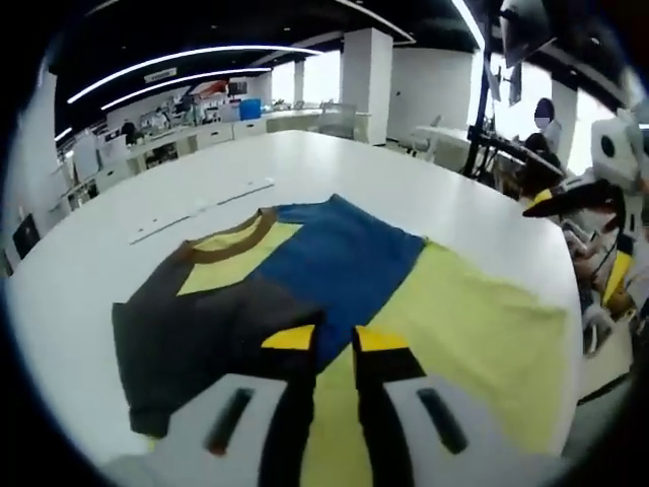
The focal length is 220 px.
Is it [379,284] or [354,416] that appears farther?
[379,284]

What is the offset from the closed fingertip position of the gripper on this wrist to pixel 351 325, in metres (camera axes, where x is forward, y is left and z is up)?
(0.036, -0.017, -0.019)

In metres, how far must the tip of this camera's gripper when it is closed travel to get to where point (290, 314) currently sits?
0.051

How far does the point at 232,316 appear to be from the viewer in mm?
153

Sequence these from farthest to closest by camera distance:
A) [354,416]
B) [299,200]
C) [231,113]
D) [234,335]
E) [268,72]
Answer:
[268,72] > [231,113] > [299,200] > [234,335] > [354,416]

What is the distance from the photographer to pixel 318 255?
22.5 centimetres

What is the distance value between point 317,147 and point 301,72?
654.0 centimetres

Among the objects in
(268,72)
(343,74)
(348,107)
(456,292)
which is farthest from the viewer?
(268,72)

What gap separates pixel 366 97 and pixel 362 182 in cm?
429.0

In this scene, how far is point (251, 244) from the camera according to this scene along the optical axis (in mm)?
238

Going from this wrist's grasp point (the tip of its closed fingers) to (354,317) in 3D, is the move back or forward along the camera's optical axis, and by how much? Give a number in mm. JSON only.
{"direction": "forward", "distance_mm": 42}

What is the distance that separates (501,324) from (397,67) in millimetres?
5809

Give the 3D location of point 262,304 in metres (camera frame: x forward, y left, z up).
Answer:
(0.168, 0.060, -0.056)

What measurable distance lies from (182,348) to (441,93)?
5.330 meters

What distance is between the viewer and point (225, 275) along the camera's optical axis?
0.643ft

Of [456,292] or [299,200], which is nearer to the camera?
[456,292]

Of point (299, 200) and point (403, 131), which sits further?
point (403, 131)

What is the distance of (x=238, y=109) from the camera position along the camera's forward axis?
2088mm

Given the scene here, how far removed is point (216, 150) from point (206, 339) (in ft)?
2.467

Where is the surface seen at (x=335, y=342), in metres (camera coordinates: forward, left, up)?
(0.148, -0.002, -0.078)

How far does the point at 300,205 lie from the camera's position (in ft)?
1.038

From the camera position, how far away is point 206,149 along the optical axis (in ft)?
2.351

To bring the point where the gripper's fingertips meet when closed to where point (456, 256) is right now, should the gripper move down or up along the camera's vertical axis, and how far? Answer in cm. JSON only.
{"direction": "up", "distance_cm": 2.8}

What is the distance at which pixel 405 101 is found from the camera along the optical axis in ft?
13.751

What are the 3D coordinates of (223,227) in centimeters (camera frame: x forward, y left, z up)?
(27.0, 15.2, 1.4)

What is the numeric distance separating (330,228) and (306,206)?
2.82 inches

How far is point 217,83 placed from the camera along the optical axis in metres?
4.595
